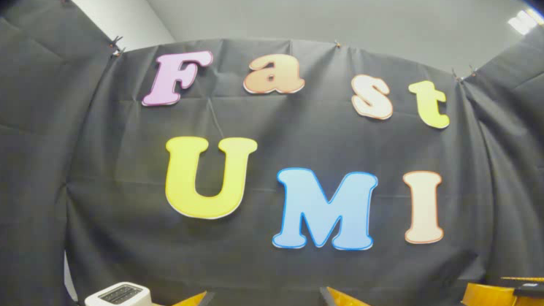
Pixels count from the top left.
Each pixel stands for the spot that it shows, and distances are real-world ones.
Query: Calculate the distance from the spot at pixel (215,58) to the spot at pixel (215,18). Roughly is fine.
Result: It's about 154 cm.
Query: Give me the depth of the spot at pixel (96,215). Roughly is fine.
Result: Roughly 75 cm.
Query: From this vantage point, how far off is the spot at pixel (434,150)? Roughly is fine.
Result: Close to 83 cm.
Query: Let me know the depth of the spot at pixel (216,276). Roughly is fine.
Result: That's 70 cm.
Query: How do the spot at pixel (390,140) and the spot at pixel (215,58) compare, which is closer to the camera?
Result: It's the spot at pixel (390,140).
